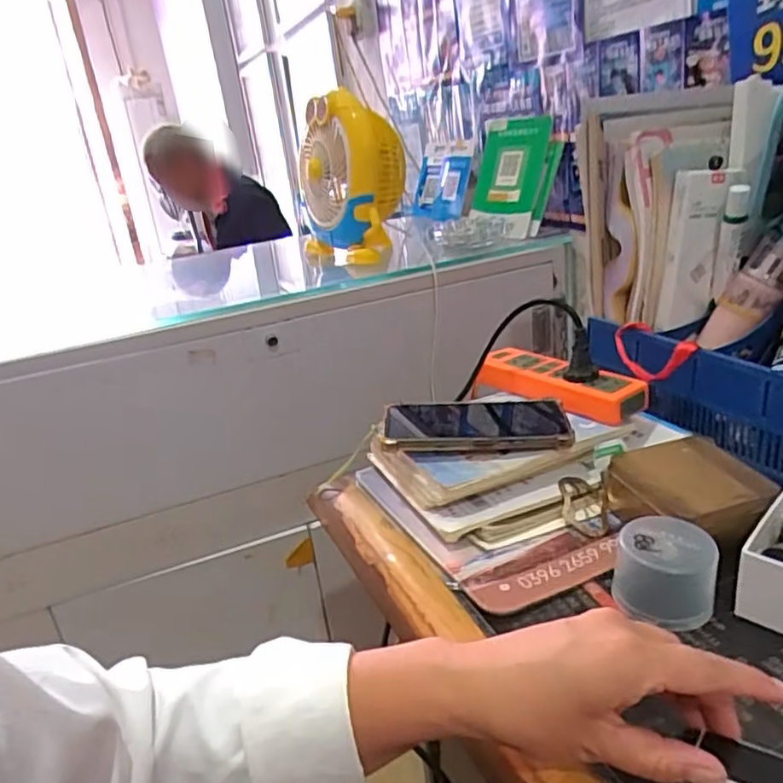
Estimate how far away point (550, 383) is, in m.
0.636
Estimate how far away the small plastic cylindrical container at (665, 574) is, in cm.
45.0
